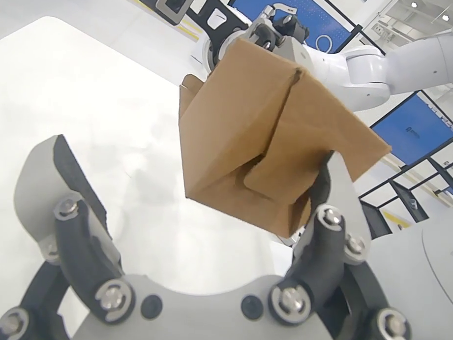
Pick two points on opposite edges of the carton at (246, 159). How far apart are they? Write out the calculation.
Actual size ≈ 8.0 cm
Edges: (204, 205), (318, 81)
Size in pixels = √((318 − 204)² + (205 − 81)²) = 168 px
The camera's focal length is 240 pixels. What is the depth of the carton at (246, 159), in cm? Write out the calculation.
Depth = focal length × actual size ÷ size in pixels = 240 × 8.0 ÷ 168 = 11.4 cm
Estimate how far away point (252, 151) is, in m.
0.110
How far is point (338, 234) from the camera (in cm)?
7.5
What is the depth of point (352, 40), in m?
2.888
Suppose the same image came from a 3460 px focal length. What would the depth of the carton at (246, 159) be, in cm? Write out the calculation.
Depth = focal length × actual size ÷ size in pixels = 3460 × 8.0 ÷ 168 = 164.8 cm
